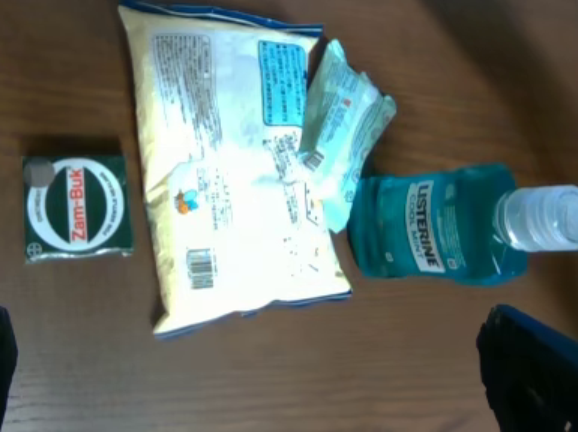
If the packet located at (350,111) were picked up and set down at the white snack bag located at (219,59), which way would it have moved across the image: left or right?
left
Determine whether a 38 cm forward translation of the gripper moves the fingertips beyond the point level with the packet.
yes
